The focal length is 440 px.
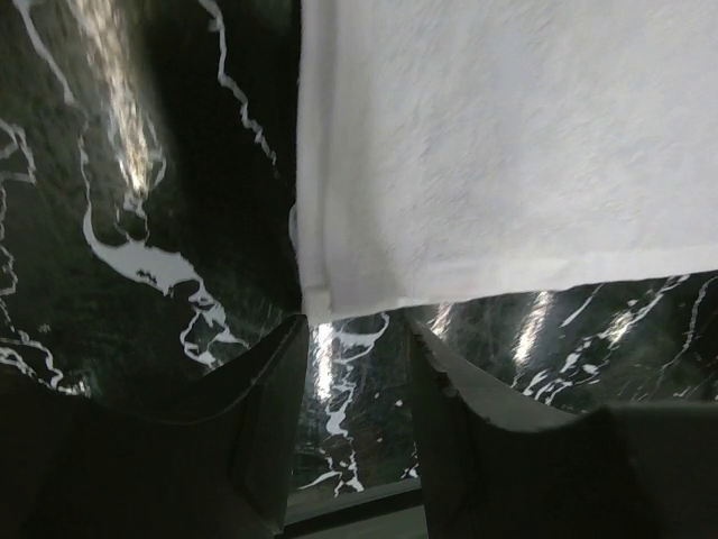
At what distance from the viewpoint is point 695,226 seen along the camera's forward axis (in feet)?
0.568

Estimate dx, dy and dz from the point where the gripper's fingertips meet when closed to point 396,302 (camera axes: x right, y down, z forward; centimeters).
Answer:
(1.5, -0.9, 1.1)

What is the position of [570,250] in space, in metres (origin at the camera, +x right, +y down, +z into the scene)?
(0.079, -0.008, 0.163)

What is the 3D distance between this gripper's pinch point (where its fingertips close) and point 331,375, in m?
0.040

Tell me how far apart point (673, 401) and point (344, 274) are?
0.916 ft

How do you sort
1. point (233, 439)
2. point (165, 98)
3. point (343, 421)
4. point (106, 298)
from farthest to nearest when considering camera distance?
point (343, 421), point (106, 298), point (165, 98), point (233, 439)

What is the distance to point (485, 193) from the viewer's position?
0.458 ft

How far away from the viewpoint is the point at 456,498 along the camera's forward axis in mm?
68

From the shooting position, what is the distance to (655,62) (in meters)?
0.124

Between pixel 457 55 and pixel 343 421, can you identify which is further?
pixel 343 421

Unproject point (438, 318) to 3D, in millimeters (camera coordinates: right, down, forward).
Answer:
(31, 18, 177)

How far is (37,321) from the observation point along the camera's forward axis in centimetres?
12.9

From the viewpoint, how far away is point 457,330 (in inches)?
7.26

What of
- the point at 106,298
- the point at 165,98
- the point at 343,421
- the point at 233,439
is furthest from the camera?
the point at 343,421

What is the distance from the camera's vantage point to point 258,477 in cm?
8.0

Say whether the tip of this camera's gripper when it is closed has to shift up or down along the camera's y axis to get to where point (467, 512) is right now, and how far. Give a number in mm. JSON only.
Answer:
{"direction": "down", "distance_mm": 18}

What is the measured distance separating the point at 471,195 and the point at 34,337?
142 millimetres

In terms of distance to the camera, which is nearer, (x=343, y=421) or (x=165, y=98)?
(x=165, y=98)

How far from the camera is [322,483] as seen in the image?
236mm

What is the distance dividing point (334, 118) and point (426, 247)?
0.055 metres

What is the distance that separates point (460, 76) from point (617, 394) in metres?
0.236

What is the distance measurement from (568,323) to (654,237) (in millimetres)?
53

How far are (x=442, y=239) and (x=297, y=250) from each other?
0.158 ft

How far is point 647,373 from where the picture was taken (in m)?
0.259

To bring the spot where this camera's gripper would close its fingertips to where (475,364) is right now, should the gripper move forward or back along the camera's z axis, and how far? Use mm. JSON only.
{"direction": "forward", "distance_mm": 54}

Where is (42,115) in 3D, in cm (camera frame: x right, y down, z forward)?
(-7.2, -3.6, 9.7)

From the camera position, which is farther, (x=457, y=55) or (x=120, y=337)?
(x=120, y=337)
